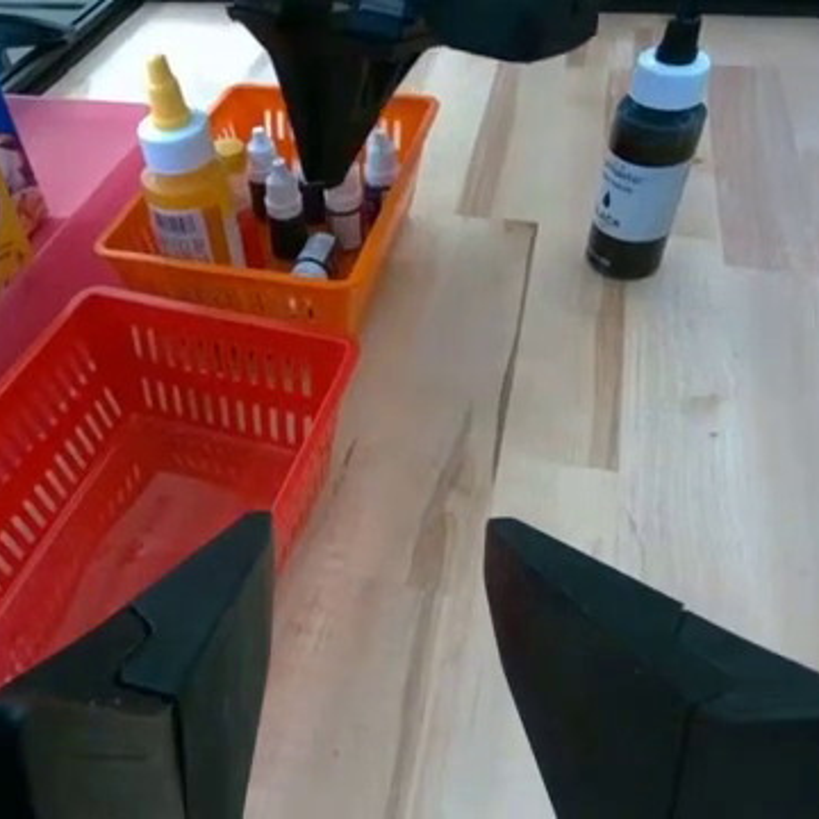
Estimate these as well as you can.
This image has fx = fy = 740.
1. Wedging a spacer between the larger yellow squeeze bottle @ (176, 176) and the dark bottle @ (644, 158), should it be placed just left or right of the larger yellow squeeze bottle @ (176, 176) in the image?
Right.
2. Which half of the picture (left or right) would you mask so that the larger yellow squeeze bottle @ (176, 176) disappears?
Left.
